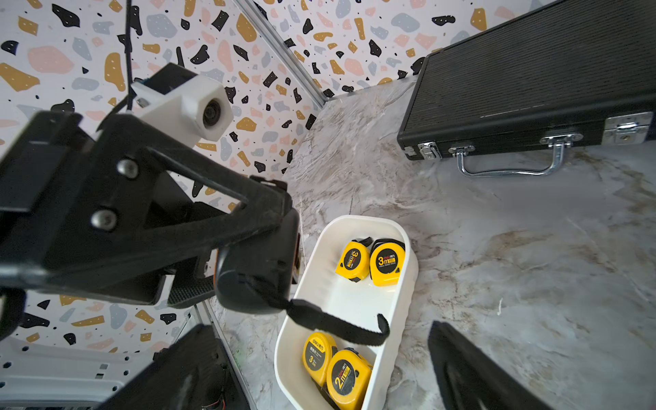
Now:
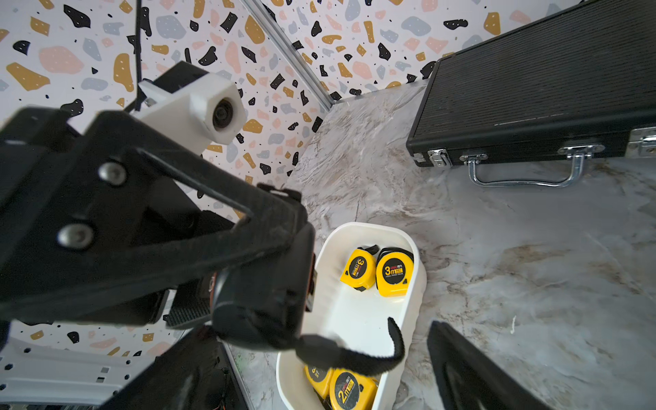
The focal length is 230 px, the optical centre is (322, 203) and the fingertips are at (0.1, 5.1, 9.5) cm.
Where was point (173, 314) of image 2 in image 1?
[173, 294]
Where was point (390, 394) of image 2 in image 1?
[385, 378]
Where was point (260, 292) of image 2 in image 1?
[256, 262]
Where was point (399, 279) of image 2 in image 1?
[392, 268]
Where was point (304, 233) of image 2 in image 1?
[290, 216]
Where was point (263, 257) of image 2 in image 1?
[257, 235]
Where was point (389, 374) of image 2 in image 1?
[382, 358]
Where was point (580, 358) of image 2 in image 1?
[561, 334]
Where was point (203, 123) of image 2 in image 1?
[194, 122]
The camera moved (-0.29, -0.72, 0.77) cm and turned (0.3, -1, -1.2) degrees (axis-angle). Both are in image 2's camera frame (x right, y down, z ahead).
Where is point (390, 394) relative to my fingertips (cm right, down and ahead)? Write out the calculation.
In image 1: (385, 378)
Lens distortion: small
With the camera's turn undone = (385, 378) rotated by (-0.3, 1, 1.2) degrees = (386, 382)
Parallax in y = 382 − 394 = -12 px
Pixels from centre = 382 − 203 = 179 px
Depth = (focal length × move down − pixels from centre × move ahead) ÷ parallax = (230 × (-0.72) − 179 × 0.77) ÷ (-12) = (-165.6 − 137.83) ÷ (-12) = -303.43 ÷ (-12) = 25.3 cm
Right of the camera ≈ 7.5 cm
Down from the camera ≈ 19.6 cm
Offset = (right, down, depth) − fingertips = (7.5, 19.6, 25.3) − (0.1, 5.1, 9.5) = (7.4, 14.5, 15.8) cm
Would the fingertips close on that exact spot? no
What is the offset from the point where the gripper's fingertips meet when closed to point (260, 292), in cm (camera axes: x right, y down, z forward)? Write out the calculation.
In image 1: (256, 262)
Lens distortion: small
With the camera's turn undone = (256, 262) rotated by (-0.3, 1, 1.2) degrees = (259, 262)
Parallax in y = 262 − 292 = -30 px
Pixels from centre = 262 − 203 = 59 px
Depth = (focal length × move down − pixels from centre × move ahead) ÷ parallax = (230 × (-0.72) − 59 × 0.77) ÷ (-30) = (-165.6 − 45.43) ÷ (-30) = -211.03 ÷ (-30) = 7.0 cm
Right of the camera ≈ -1.9 cm
Down from the camera ≈ 2.5 cm
Offset = (right, down, depth) − fingertips = (-1.9, 2.5, 7.0) − (0.1, 5.1, 9.5) = (-2.0, -2.6, -2.5) cm
Would the fingertips close on that exact spot? no
